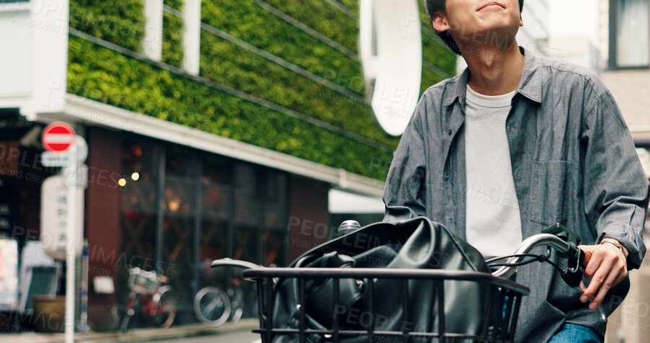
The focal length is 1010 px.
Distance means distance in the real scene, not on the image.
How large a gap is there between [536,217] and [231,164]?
809 inches

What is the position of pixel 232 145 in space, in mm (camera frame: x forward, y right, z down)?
(22177, -1953, -558)

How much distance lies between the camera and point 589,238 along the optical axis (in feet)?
8.36

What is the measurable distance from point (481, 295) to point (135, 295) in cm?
1742

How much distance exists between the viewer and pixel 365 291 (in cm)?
181

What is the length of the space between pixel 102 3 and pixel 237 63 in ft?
15.4

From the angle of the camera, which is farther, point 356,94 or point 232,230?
point 356,94

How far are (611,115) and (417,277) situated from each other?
40.6 inches

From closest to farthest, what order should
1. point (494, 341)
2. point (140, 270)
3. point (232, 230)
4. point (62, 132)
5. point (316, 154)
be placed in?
point (494, 341)
point (62, 132)
point (140, 270)
point (232, 230)
point (316, 154)

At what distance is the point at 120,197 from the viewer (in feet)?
61.3

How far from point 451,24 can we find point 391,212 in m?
0.50

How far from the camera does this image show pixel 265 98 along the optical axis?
23.9 metres

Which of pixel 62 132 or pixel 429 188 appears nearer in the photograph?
pixel 429 188

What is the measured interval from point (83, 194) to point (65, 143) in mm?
3386

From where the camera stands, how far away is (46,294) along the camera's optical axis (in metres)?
17.5

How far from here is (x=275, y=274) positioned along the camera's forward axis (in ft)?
6.02

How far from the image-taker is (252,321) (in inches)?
899

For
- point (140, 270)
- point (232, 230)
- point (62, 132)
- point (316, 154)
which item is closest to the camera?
point (62, 132)

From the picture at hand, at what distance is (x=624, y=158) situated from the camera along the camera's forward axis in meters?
2.44

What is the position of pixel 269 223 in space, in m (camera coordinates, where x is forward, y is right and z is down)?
(24.58, -1.30, 1.25)

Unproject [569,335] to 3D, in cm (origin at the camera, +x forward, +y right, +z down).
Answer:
(231, 58, 39)

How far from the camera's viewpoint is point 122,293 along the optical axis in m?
18.5

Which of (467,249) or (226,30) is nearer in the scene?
(467,249)
